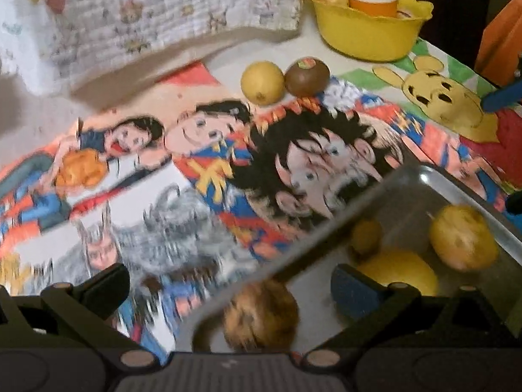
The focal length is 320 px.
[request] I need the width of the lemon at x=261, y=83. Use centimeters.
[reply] I'd estimate 5.4 cm.
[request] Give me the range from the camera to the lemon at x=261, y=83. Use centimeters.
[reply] It's roughly 36.8 cm from the lens.
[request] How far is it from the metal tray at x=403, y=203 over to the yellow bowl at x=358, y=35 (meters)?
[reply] Somewhere around 0.277 m.
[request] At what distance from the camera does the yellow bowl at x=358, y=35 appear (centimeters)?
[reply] Depth: 40.5 cm.
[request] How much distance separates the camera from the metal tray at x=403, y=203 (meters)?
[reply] 0.277 m, roughly.
